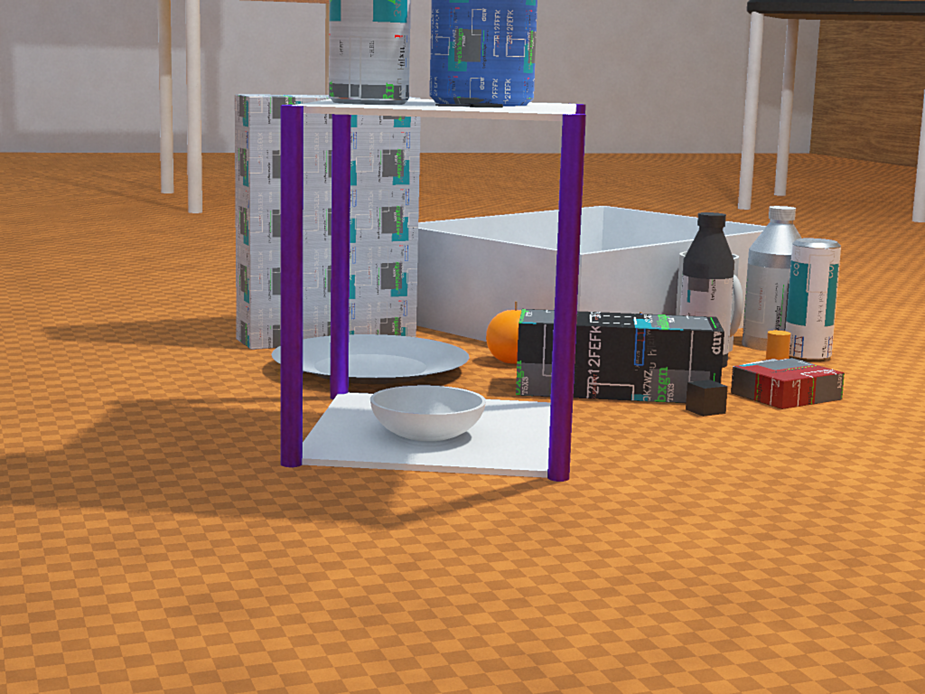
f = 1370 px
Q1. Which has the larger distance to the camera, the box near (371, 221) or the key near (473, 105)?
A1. the box

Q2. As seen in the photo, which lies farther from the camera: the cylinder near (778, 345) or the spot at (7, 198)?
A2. the spot at (7, 198)

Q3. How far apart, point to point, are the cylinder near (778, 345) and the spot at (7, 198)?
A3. about 1.94 meters

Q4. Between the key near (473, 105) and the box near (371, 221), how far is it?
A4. about 0.47 meters

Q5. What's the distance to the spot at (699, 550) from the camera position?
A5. about 0.94 meters

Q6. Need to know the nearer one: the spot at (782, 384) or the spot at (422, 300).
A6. the spot at (782, 384)

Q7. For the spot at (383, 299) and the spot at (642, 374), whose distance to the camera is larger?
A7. the spot at (383, 299)

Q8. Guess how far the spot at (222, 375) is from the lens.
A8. about 1.40 meters

